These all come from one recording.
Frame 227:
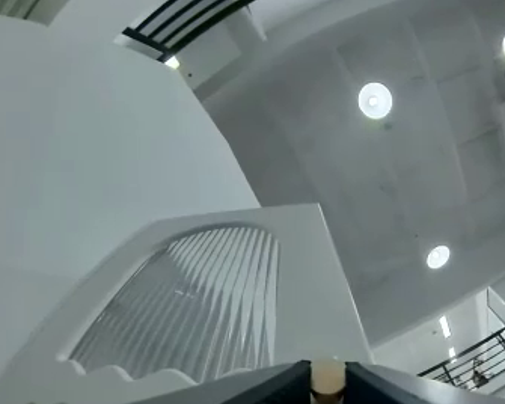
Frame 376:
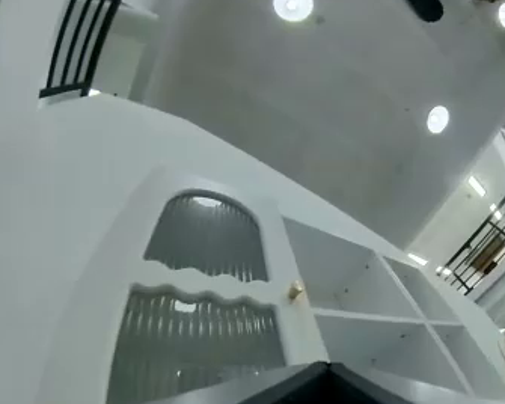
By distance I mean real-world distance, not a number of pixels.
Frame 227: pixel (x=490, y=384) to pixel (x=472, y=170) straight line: 14.9ft
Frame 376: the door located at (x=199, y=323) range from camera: 0.8ft
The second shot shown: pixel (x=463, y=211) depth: 14.3ft
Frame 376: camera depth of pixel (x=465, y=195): 13.8ft
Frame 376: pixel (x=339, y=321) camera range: 1.1ft
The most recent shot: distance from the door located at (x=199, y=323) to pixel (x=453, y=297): 7.4ft
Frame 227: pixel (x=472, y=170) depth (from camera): 11.7ft
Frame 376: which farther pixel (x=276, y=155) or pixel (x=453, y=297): pixel (x=276, y=155)
